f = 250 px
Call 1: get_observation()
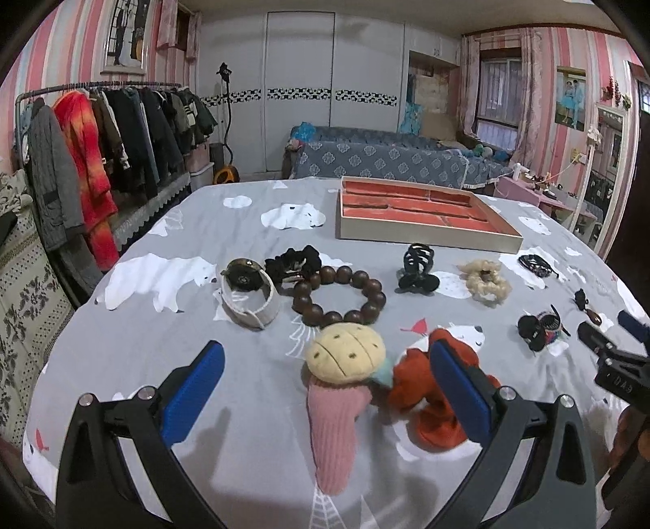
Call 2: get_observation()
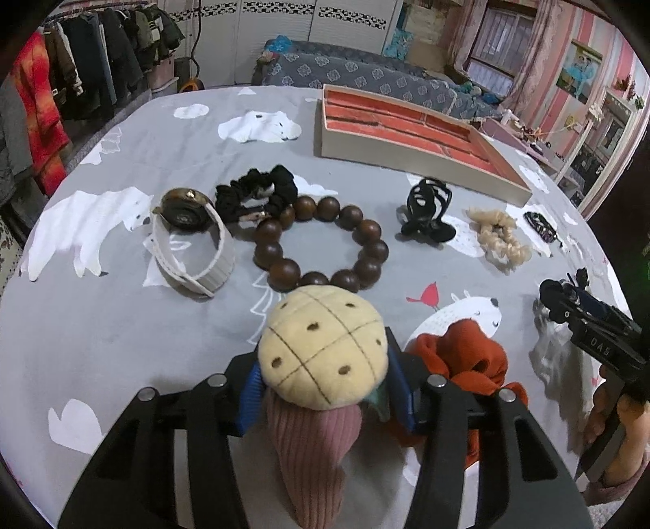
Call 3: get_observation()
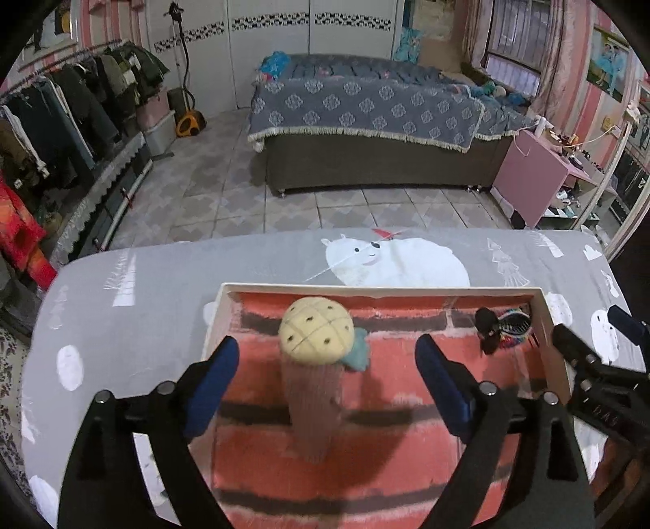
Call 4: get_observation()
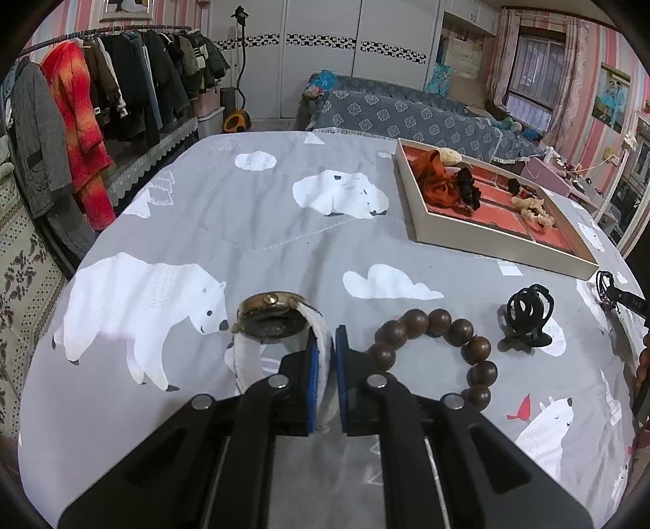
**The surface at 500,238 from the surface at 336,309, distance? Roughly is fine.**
0.19 metres

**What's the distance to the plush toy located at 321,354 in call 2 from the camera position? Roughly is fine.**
0.09 metres

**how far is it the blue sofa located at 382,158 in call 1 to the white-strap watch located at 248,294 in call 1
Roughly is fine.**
1.59 metres

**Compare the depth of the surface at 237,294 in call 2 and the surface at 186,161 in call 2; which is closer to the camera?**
the surface at 237,294 in call 2

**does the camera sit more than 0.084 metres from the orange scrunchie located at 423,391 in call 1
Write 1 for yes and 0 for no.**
1

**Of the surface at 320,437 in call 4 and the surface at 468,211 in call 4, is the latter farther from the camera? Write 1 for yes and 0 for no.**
1

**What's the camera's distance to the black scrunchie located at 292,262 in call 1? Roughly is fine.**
0.28 metres

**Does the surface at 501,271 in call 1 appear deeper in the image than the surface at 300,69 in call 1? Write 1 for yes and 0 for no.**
0

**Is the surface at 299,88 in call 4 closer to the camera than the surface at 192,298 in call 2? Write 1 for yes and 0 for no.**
0

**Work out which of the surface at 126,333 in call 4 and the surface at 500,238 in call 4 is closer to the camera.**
the surface at 126,333 in call 4

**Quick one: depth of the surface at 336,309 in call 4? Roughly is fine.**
0.18 metres

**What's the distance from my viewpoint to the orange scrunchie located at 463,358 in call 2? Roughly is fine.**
0.11 metres

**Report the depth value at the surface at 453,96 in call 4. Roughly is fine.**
2.60 metres

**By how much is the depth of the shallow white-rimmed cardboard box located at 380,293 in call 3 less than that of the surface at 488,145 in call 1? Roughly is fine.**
2.32 metres

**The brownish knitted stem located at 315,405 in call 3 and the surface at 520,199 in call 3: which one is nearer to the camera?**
the brownish knitted stem located at 315,405 in call 3

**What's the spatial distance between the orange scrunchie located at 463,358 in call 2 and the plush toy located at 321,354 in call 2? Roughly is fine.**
0.08 metres

